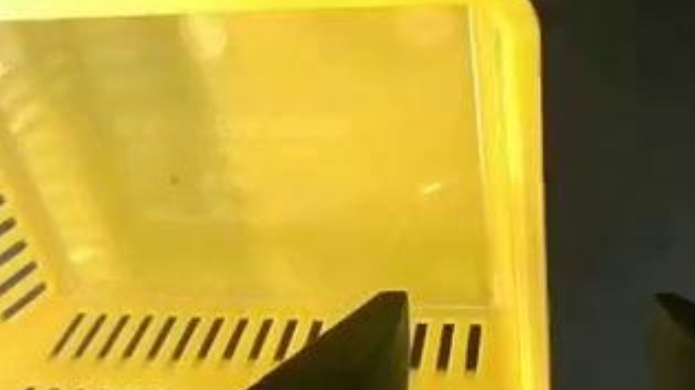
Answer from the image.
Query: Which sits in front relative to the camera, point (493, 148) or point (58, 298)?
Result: point (493, 148)
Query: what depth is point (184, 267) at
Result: 214mm
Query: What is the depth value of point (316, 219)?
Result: 195mm
